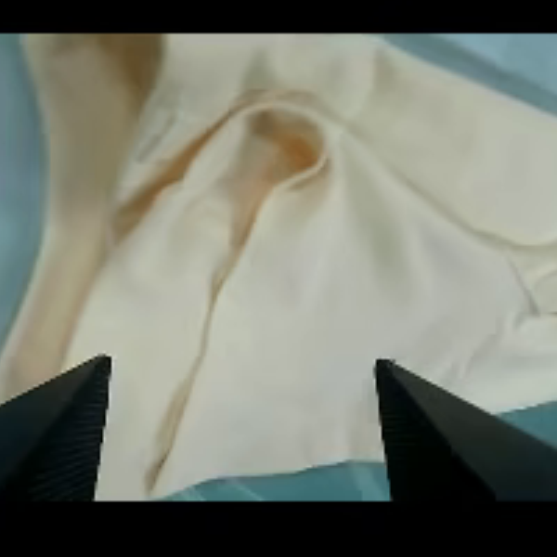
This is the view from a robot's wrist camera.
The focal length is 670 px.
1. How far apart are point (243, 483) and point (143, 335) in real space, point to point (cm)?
It comes to 11.6 cm.
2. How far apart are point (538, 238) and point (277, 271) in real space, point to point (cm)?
It comes to 19.7 cm.
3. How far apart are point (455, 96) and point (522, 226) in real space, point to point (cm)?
It comes to 11.2 cm.
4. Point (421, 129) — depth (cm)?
It's 30.0 cm away.
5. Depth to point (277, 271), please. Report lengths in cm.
That's 28.0 cm.
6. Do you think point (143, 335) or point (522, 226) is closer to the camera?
Looks like point (143, 335).
